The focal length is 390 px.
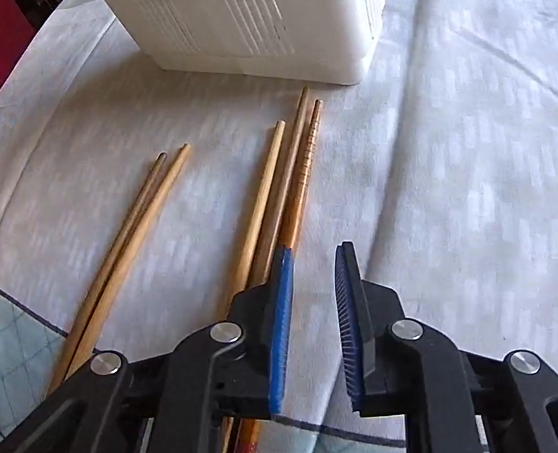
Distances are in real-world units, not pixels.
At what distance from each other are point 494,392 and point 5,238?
0.27 meters

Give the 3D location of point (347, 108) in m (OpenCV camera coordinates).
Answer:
(0.031, -0.054, 0.168)

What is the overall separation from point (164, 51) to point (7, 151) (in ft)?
0.56

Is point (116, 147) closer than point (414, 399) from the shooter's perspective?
No

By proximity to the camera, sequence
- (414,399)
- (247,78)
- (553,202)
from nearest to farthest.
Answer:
(414,399), (553,202), (247,78)

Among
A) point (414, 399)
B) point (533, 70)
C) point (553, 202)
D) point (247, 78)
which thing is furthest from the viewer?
point (247, 78)

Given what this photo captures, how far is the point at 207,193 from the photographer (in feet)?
0.57

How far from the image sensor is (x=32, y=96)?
10.66 inches

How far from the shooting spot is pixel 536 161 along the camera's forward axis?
131mm

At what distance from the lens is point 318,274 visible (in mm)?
146

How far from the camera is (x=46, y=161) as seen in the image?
22.6 centimetres

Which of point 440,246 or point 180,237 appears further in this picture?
point 180,237

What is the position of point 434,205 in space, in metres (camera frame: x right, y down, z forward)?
(0.060, -0.007, 0.140)

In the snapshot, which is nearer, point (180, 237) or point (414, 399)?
point (414, 399)

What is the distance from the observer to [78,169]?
211mm

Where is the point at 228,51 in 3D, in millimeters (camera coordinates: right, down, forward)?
(-26, -86, 176)

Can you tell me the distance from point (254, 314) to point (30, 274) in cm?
17.3

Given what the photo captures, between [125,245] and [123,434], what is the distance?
0.407 feet

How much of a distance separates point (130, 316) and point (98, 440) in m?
0.11

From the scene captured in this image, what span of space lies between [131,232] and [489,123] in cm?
17.3

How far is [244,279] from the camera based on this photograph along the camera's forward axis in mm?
151

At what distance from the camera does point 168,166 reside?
0.19 meters

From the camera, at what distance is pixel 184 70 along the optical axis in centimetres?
21.0
